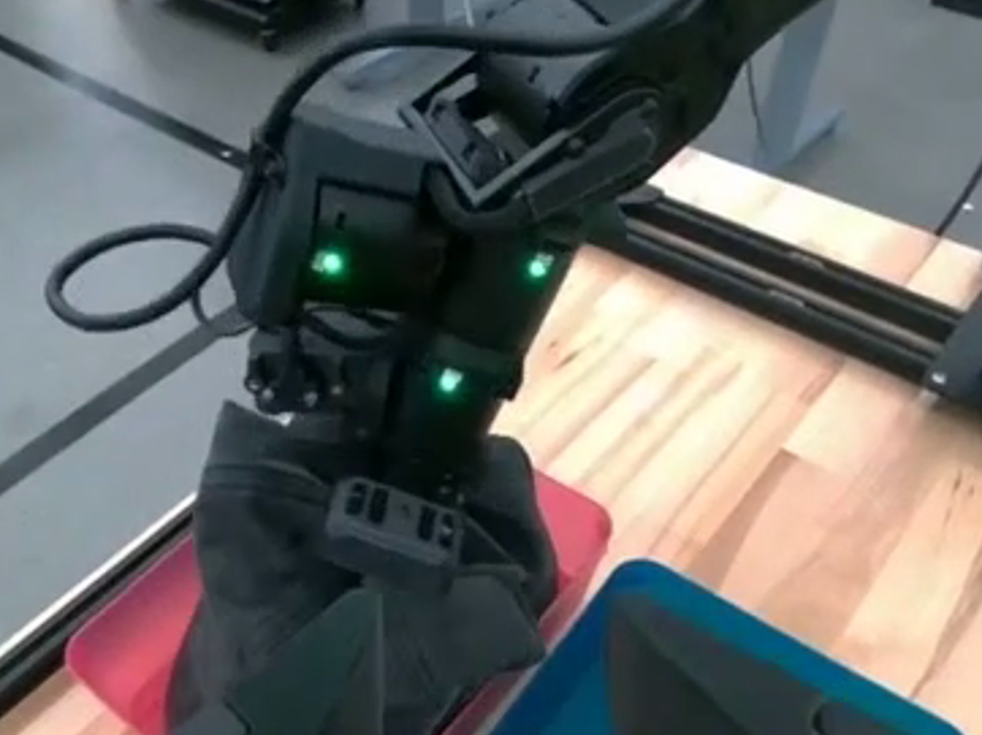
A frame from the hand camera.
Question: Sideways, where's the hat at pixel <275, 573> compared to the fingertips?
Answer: I'd say 0.078 metres to the left.

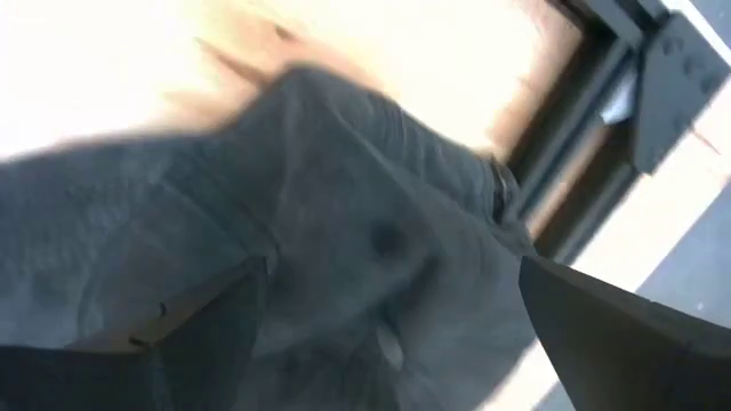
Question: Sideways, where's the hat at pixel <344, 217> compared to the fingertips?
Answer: I'd say 0.019 metres to the left.

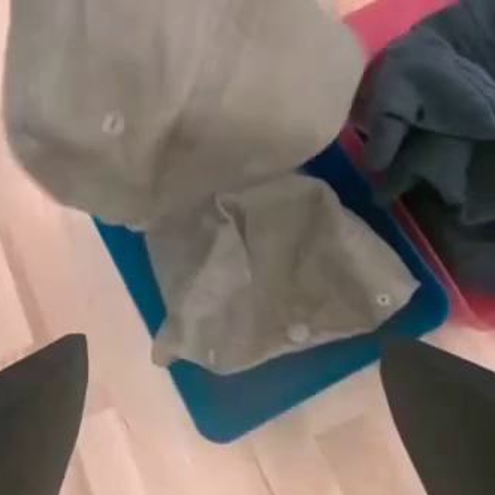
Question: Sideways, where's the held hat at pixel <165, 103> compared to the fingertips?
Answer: I'd say 0.021 metres to the left.

